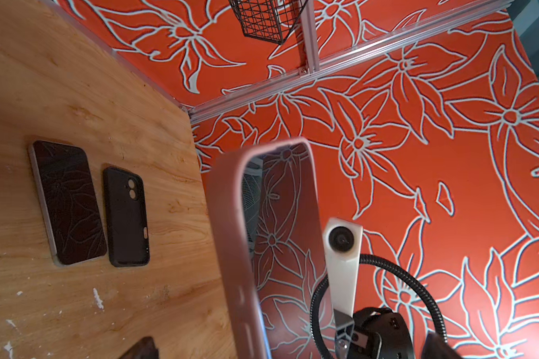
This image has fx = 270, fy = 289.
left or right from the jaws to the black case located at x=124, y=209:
left
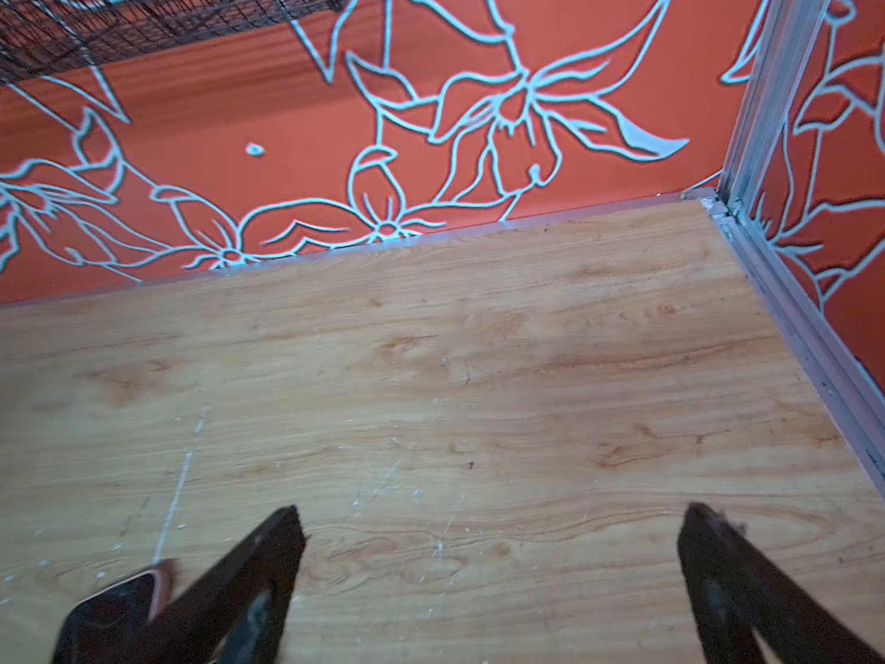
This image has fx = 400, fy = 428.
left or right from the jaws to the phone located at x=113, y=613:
left
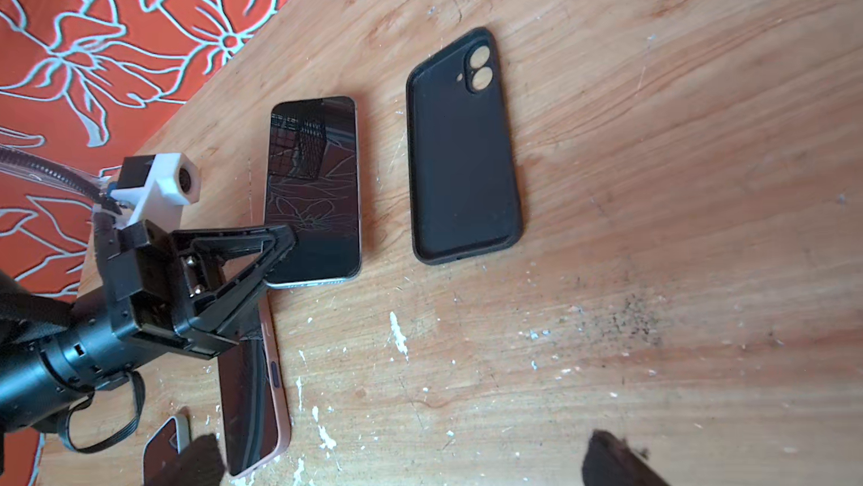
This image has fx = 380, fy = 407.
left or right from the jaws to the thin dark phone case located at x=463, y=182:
right
